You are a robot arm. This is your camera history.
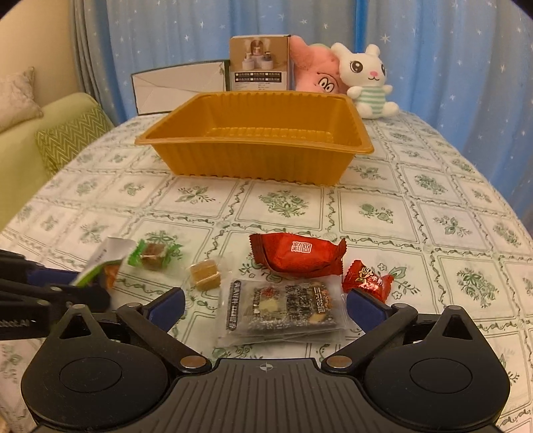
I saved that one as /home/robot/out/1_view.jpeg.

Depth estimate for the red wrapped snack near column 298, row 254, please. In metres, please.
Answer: 0.161
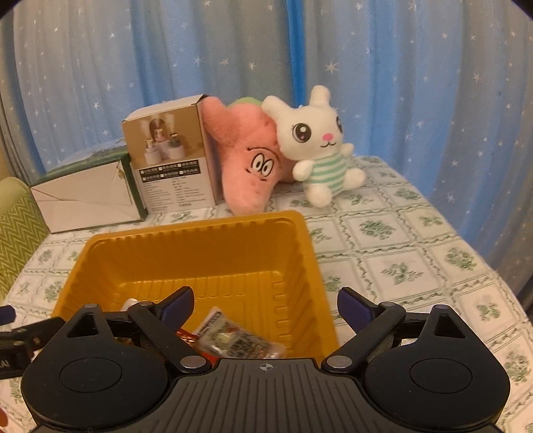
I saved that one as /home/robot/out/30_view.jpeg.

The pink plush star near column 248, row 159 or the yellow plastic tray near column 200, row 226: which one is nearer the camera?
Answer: yellow plastic tray
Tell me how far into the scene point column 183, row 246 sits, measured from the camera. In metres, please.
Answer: 0.271
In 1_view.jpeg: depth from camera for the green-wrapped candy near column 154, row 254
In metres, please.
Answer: 0.191
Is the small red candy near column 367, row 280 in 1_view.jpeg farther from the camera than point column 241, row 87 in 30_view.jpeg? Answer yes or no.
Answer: No.
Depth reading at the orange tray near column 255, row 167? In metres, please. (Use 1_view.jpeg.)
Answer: 0.278
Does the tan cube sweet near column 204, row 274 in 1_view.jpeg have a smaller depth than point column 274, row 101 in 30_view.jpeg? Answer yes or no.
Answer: Yes.
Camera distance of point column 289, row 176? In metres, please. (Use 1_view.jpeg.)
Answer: 0.282
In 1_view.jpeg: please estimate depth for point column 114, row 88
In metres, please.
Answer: 1.054
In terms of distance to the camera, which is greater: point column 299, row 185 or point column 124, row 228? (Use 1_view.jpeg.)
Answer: point column 299, row 185
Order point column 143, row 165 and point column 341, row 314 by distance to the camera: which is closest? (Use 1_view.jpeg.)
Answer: point column 341, row 314
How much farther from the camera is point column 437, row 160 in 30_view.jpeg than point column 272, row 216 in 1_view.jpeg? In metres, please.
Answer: 0.329
